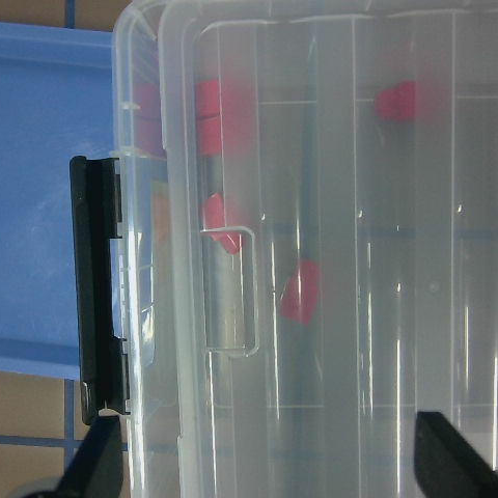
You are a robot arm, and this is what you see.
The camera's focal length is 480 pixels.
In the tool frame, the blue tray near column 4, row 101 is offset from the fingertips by 9 inches left, 7 inches up and 13 inches forward.
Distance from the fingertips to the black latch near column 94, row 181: 8 inches.
